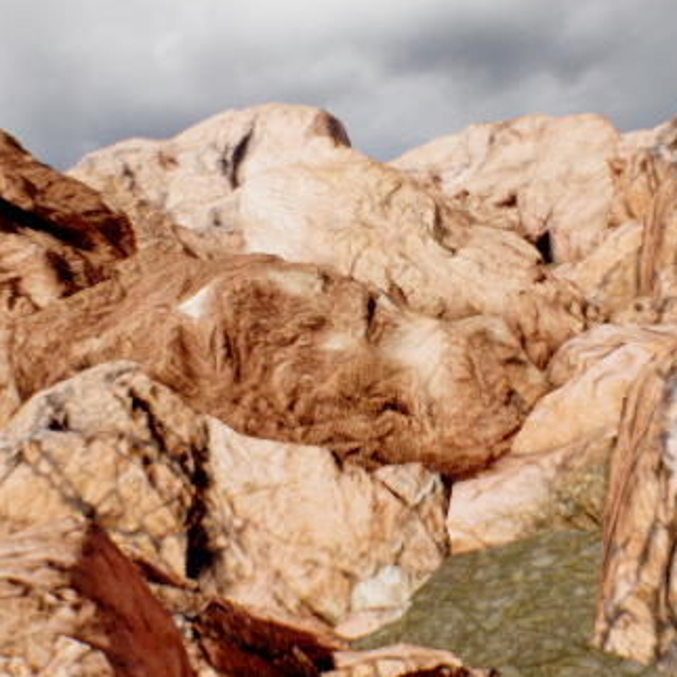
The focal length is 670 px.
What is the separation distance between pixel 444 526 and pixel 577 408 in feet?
25.9

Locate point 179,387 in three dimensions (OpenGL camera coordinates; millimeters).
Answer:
(-6675, -1993, -30128)

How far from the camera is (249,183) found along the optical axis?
44.0 meters

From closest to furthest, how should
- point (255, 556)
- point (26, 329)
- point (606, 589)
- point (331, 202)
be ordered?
point (606, 589), point (255, 556), point (26, 329), point (331, 202)

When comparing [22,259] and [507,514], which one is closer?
[507,514]

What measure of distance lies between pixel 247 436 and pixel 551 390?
14980 millimetres

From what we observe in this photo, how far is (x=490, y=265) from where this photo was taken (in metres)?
38.6

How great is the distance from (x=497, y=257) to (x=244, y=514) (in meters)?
20.9

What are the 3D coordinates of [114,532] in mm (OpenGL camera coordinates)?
(-8140, -7079, -26684)

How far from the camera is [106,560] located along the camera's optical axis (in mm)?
10205

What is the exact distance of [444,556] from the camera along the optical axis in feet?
92.3

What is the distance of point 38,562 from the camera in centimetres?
902

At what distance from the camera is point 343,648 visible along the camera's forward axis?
75.8 ft

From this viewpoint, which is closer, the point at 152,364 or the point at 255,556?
the point at 255,556

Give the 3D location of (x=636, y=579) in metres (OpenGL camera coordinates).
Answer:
(8.09, -6.43, -18.08)

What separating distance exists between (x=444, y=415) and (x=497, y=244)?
1504 centimetres

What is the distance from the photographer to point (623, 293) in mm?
50594

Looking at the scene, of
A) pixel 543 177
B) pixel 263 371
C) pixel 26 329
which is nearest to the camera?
pixel 263 371

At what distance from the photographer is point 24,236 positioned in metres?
41.3

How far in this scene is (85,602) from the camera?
8.16 meters

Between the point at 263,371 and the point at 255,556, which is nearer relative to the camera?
the point at 255,556

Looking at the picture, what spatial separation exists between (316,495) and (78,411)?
10173 millimetres

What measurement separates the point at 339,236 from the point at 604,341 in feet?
51.9
